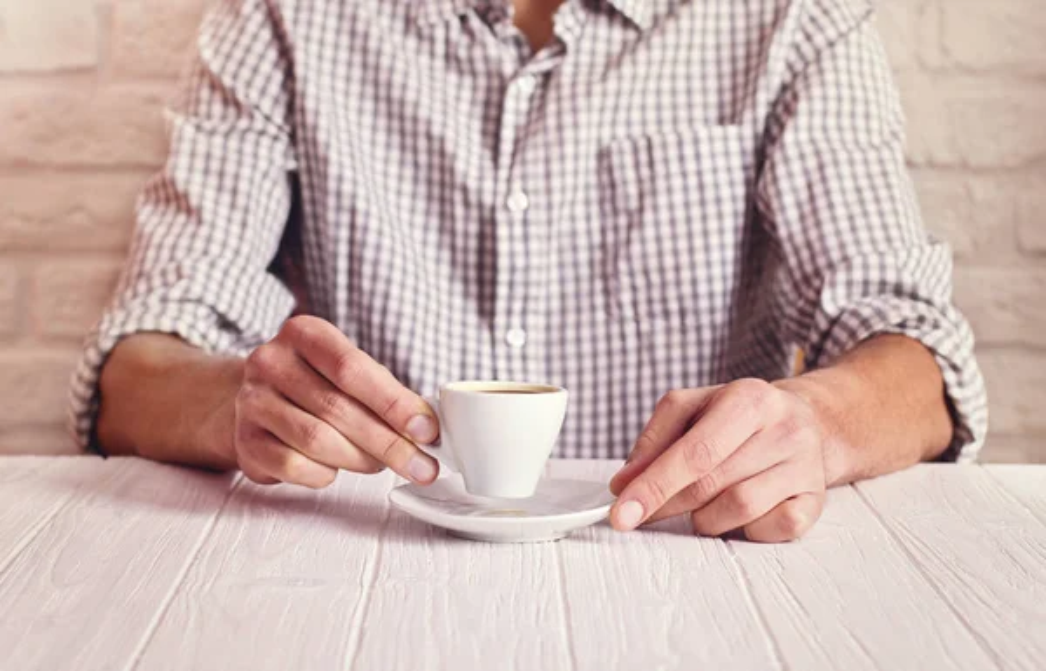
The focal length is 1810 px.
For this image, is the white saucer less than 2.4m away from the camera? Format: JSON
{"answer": true}

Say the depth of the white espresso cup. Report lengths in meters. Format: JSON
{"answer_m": 0.97}

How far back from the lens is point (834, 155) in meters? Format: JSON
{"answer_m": 1.40}

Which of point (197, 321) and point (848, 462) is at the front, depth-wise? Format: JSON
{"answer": "point (848, 462)"}

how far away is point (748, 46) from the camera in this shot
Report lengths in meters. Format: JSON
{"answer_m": 1.45}

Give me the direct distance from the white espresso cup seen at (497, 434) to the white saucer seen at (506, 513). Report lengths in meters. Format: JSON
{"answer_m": 0.05}

